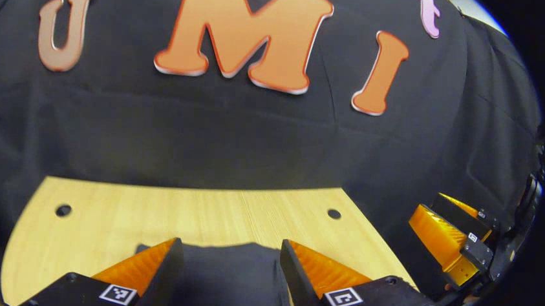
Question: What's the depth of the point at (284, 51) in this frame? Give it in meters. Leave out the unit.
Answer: 0.387

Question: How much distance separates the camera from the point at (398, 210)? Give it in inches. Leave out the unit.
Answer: 33.9

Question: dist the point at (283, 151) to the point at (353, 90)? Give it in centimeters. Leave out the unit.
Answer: 26.4

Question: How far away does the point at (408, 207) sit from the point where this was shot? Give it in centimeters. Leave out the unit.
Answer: 82.6

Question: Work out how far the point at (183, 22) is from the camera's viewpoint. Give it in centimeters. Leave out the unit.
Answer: 28.7

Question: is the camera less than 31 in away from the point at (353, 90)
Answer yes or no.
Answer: yes

